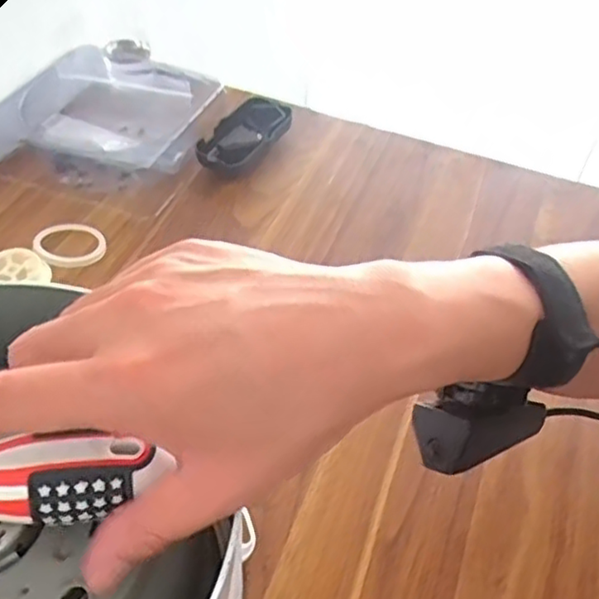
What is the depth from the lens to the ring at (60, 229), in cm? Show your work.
Edge pixels: (32, 245), (107, 245)
Real span across the view ≈ 6.2 cm
Apparent span = 107 - 32 = 75 px
Focal length ≈ 650 px
Distance from the camera = focal length × real span / apparent span = 650 × 6.2 / 75 = 53.7 cm
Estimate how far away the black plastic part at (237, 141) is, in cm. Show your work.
Edge pixels: (208, 169), (281, 103)
Real span across the view ≈ 9.9 cm
Apparent span = √((281 - 208)² + (169 - 103)²) = 98 px
Distance from the camera = focal length × real span / apparent span = 650 × 9.9 / 98 = 65.7 cm
